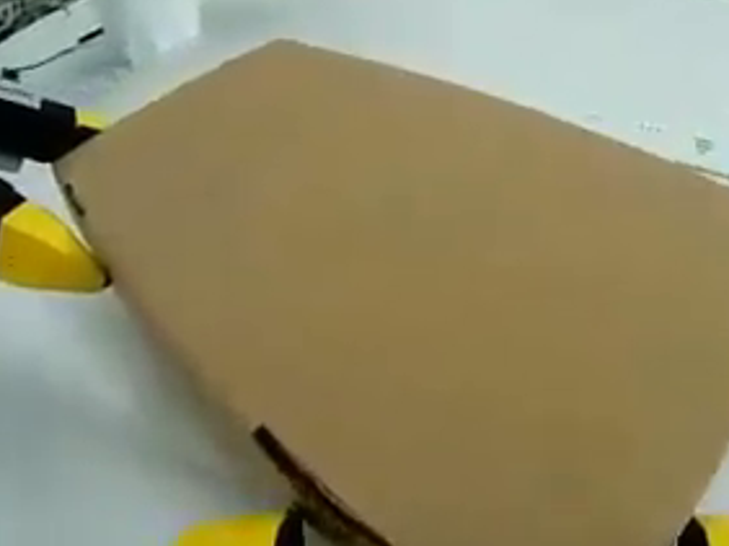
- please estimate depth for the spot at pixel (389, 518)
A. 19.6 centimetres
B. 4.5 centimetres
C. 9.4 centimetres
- C
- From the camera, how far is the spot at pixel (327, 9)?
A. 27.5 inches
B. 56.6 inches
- A
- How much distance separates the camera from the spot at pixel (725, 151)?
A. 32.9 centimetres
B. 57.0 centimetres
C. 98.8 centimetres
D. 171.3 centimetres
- A
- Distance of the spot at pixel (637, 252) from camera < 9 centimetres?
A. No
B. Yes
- A
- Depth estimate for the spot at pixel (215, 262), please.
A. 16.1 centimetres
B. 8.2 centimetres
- A
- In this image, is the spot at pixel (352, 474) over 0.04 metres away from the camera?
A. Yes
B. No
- A
